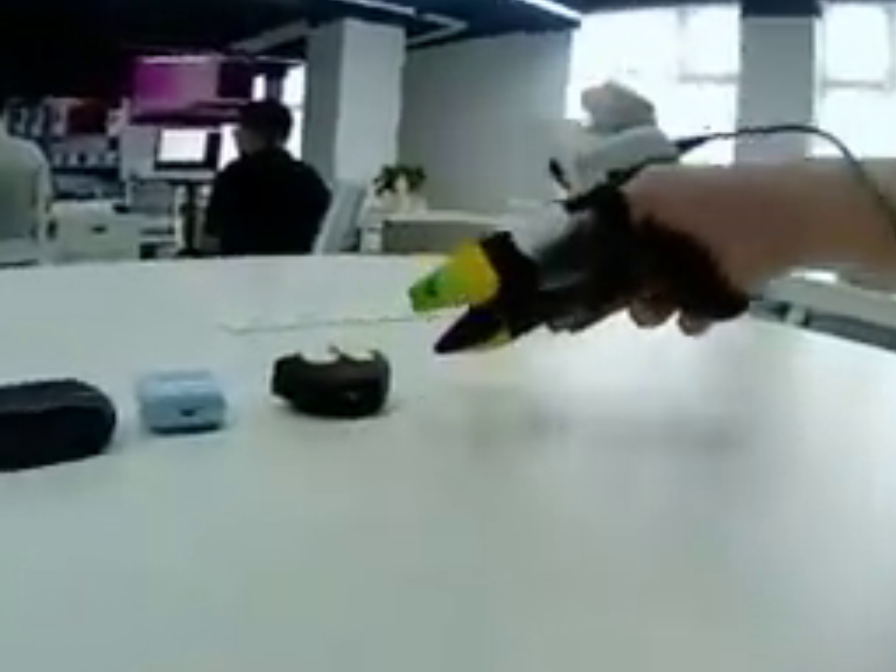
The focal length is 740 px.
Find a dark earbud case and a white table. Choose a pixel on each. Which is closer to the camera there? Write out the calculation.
Dark earbud case: at (330, 383), depth ≈ 41.4 cm
White table: at (449, 624), depth ≈ 22.4 cm
Comparison: 22.4 < 41.4
Closer to the camera: white table
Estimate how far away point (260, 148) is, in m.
2.450
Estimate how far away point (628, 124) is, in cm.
41.1
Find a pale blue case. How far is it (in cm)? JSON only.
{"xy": [183, 400], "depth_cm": 37.1}
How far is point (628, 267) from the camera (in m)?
0.406
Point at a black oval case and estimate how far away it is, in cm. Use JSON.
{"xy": [26, 421], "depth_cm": 30.9}
